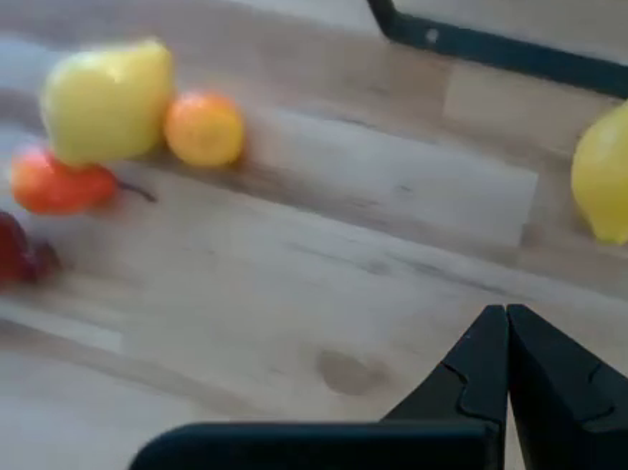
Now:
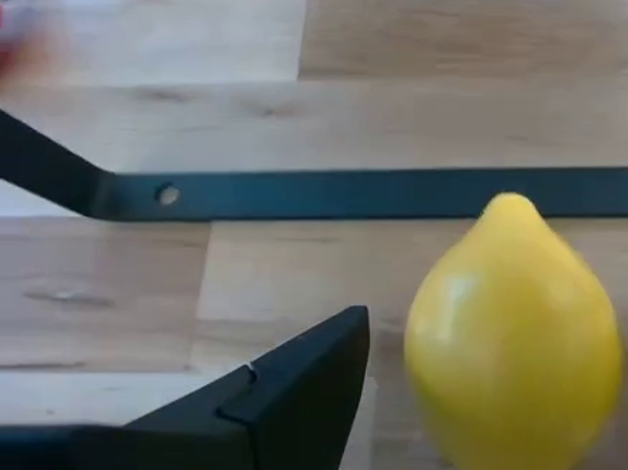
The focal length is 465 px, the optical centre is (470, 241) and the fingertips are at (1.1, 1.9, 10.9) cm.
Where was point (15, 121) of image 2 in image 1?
out of view
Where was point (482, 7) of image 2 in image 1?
out of view
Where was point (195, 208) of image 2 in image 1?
[447, 47]
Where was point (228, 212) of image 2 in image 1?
[468, 55]
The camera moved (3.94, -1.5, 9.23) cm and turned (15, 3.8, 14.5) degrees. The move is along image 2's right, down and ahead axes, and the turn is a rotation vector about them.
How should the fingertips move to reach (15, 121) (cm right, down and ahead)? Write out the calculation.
Same point in image 1: out of view, so can't triangulate
Depth: about 10.8 cm
Right of the camera = (x - centre x) * depth / focal length = (15 - 470) * 10.8 / 465 = -10.6 cm
Down from the camera = (y - centre y) * depth / focal length = (121 - 241) * 10.8 / 465 = -2.8 cm
Offset = (right, down, depth) - fingertips = (-10.6, -2.8, 10.8) - (1.1, 1.9, 10.9) = (-11.7, -4.7, -0.1) cm
Would closing now pinch that exact spot? no
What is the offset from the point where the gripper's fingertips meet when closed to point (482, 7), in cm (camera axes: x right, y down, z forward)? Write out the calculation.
Same point in image 1: out of view, so can't triangulate
Depth: about 15.0 cm
Right of the camera = (x - centre x) * depth / focal length = (482 - 470) * 15.0 / 465 = 0.4 cm
Down from the camera = (y - centre y) * depth / focal length = (7 - 241) * 15.0 / 465 = -7.5 cm
Offset = (right, down, depth) - fingertips = (0.4, -7.5, 15.0) - (1.1, 1.9, 10.9) = (-0.7, -9.4, 4.1) cm
Would closing now pinch that exact spot? no
